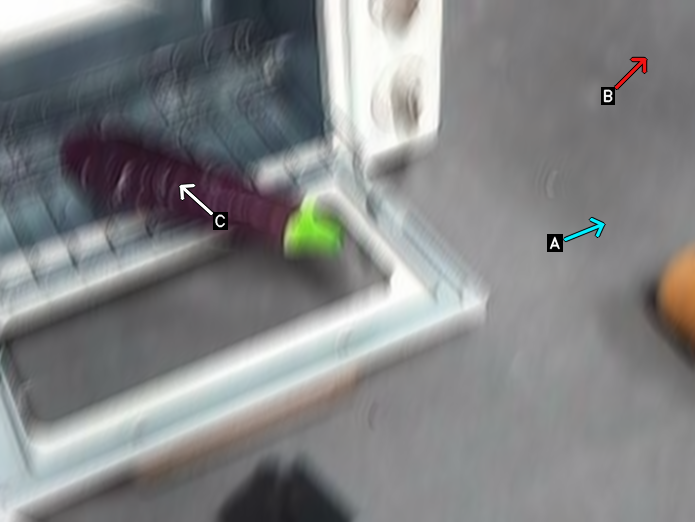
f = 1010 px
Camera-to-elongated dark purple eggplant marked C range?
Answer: Roughly 56.3 cm
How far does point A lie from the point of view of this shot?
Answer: Roughly 67.1 cm
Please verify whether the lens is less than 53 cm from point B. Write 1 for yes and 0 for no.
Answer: 0
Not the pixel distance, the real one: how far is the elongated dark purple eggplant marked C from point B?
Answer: Roughly 40.7 cm
